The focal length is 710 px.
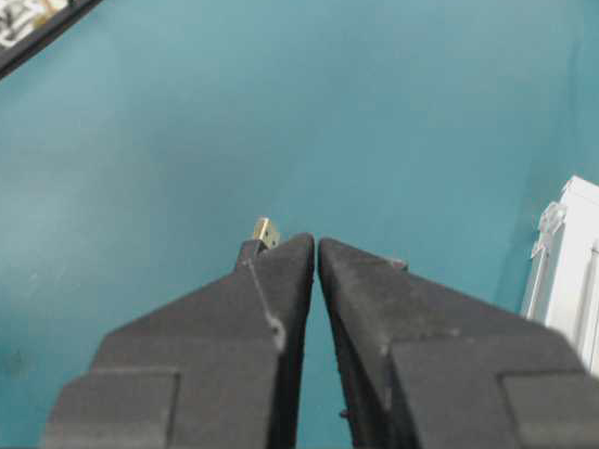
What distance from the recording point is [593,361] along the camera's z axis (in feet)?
0.82

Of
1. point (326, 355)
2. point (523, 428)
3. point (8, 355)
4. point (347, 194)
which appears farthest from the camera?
point (347, 194)

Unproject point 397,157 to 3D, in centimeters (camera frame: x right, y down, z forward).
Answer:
(4.5, -3.1, 32.6)

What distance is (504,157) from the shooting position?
0.34 m

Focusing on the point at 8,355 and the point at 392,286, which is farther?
the point at 8,355

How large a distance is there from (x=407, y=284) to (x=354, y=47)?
0.950 ft

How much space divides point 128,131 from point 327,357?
0.422ft

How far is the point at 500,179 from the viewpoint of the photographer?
0.33 m

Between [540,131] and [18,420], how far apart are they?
278 millimetres

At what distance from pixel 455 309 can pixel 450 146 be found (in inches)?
10.19

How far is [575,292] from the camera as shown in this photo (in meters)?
0.27

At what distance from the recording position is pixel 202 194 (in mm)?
286

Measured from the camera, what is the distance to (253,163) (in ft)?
1.00

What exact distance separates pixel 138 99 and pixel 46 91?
0.04 m

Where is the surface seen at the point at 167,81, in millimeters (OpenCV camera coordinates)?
(-60, -65, 324)

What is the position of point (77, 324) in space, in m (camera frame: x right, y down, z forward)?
(-0.075, 0.034, 0.237)

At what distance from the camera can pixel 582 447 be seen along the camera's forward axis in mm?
64

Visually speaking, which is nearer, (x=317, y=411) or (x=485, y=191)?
(x=317, y=411)

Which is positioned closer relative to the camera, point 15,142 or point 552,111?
point 15,142

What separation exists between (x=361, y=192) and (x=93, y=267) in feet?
0.39

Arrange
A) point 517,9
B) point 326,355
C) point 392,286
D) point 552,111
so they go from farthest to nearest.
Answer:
point 517,9 → point 552,111 → point 326,355 → point 392,286

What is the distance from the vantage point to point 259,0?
380 millimetres

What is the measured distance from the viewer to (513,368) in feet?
0.24
